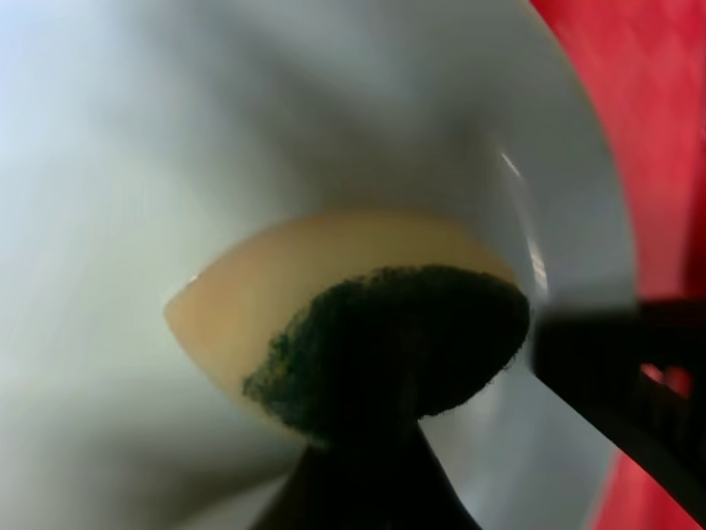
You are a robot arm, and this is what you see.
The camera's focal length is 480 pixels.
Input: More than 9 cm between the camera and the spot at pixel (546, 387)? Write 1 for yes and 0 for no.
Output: 1
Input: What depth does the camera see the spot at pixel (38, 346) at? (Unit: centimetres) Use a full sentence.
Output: The spot at pixel (38, 346) appears at a camera distance of 7.1 cm.
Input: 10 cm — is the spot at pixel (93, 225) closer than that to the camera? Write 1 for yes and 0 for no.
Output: 1
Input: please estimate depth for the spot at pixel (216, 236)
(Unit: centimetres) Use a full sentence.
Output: The spot at pixel (216, 236) is at a depth of 7.8 cm.
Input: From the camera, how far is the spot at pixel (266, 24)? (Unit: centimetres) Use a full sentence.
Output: From the viewpoint of this photo, the spot at pixel (266, 24) is 7.6 cm away.
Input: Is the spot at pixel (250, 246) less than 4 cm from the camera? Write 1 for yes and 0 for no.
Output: 0
